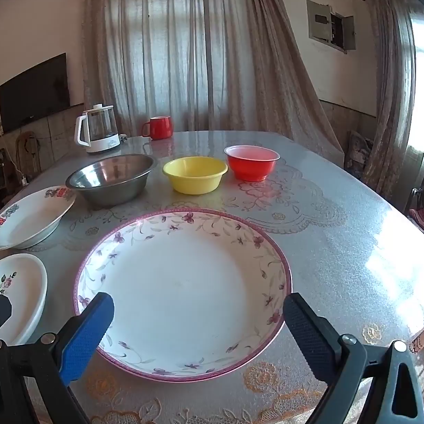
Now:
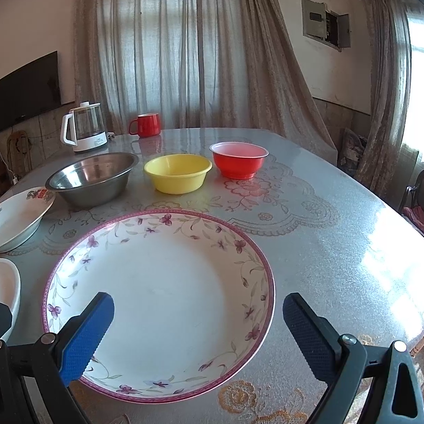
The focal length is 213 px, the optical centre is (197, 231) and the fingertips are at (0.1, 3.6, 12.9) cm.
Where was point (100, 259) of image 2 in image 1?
[126, 254]
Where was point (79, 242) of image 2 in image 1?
[106, 238]
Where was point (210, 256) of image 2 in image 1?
[231, 251]
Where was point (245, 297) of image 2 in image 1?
[264, 287]
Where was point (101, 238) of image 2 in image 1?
[126, 234]
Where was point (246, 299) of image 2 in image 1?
[265, 288]
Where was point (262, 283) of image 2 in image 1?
[279, 275]
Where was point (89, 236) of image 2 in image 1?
[115, 233]
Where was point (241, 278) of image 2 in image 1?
[260, 270]
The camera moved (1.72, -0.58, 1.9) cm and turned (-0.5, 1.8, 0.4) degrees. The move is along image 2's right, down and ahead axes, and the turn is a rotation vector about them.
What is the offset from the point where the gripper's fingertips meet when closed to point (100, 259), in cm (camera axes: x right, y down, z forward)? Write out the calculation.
Same point in image 1: (126, 254)
Lens distortion: too large to triangulate
Estimated depth ≈ 21.5 cm
Right of the camera ≈ -10.7 cm
Down from the camera ≈ 3.0 cm
From the fingertips = (right, down, depth) − fingertips = (-10.7, 3.0, 21.5) − (0.1, 3.6, 12.9) = (-10.8, -0.6, 8.6) cm
Between the fingers? no
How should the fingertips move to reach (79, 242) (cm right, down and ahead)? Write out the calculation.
Same point in image 1: (106, 238)
Lens distortion: too large to triangulate
Estimated depth ≈ 20.5 cm
Right of the camera ≈ -12.9 cm
Down from the camera ≈ 1.2 cm
From the fingertips = (right, down, depth) − fingertips = (-12.9, 1.2, 20.5) − (0.1, 3.6, 12.9) = (-13.0, -2.4, 7.6) cm
Between the fingers? no
